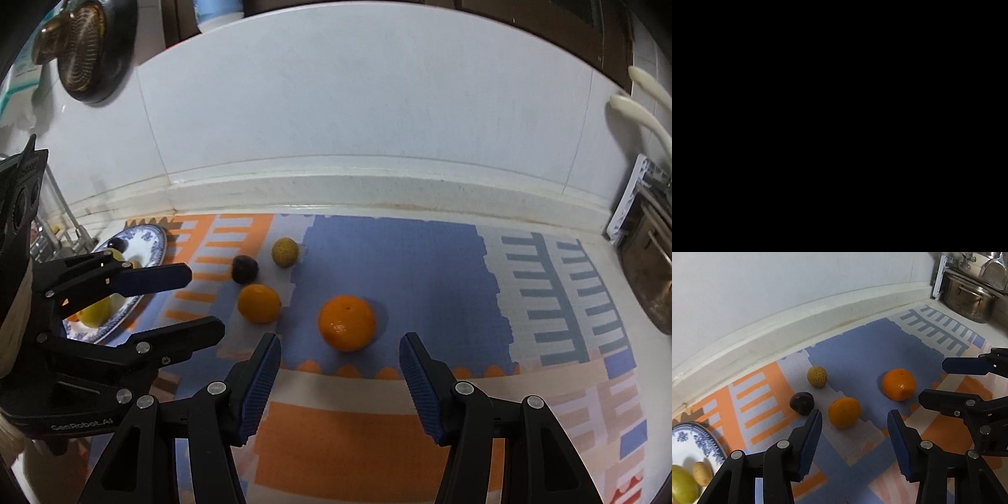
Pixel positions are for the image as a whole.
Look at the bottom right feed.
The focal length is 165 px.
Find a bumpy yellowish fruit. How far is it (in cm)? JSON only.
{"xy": [817, 377], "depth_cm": 19.8}
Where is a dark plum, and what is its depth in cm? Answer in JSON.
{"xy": [802, 403], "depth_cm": 17.0}
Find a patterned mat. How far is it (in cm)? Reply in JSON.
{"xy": [851, 347], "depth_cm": 26.8}
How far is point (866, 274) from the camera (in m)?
0.30
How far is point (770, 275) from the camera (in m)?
0.19
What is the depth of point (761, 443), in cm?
14.9
